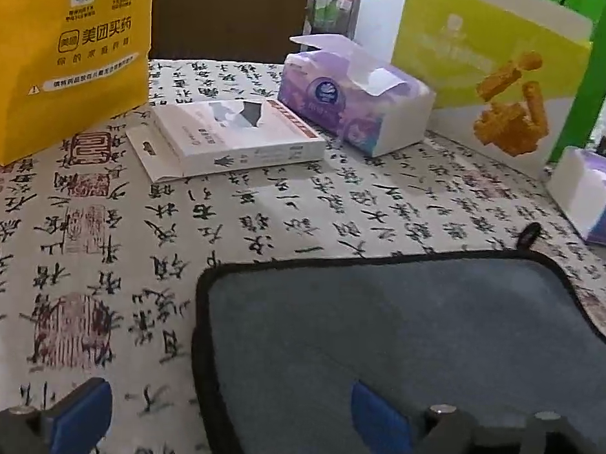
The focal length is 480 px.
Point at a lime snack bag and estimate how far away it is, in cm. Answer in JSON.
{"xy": [494, 62], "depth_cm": 42.0}
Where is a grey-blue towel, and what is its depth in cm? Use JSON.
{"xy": [417, 334], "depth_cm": 26.5}
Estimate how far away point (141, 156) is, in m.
0.387
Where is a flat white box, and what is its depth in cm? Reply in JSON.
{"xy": [236, 136], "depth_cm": 38.8}
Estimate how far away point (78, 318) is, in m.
0.261
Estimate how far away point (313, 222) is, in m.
0.352
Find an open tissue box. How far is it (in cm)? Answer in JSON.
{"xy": [356, 94], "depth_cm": 41.1}
